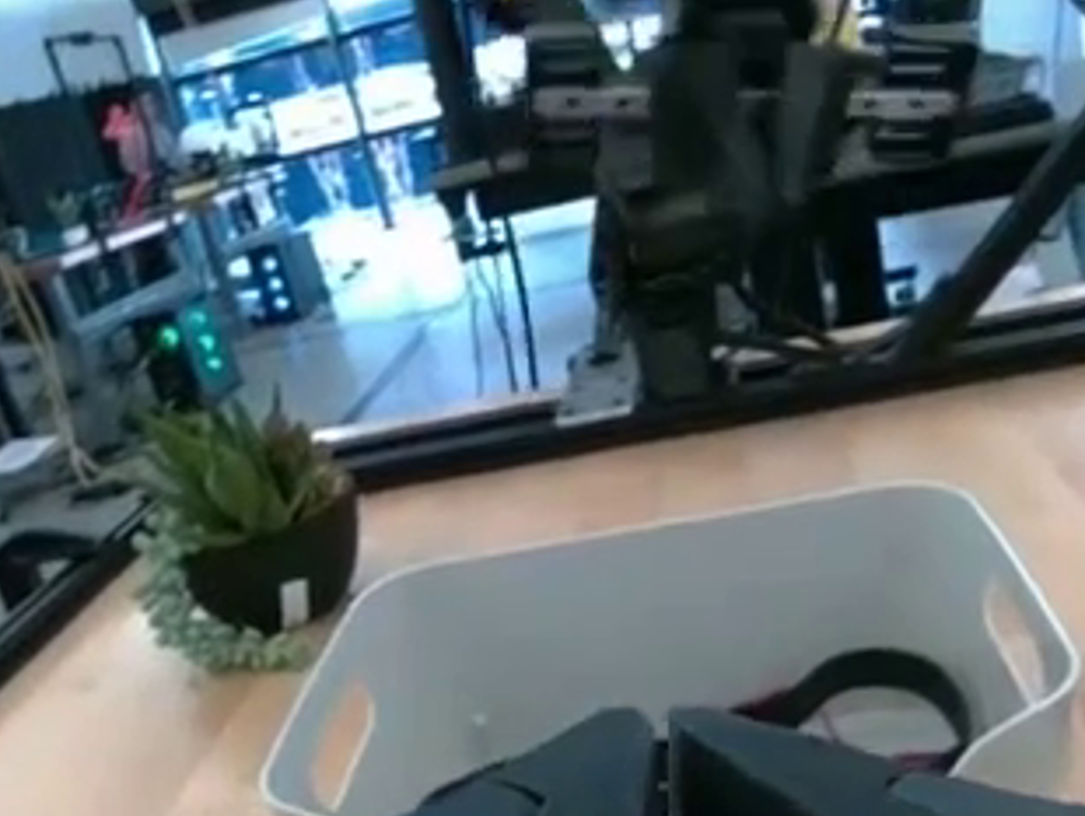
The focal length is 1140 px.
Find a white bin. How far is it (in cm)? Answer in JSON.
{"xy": [663, 614], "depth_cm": 37.7}
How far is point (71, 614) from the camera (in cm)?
66.1
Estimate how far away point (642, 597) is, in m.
0.375
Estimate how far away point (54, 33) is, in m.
4.641
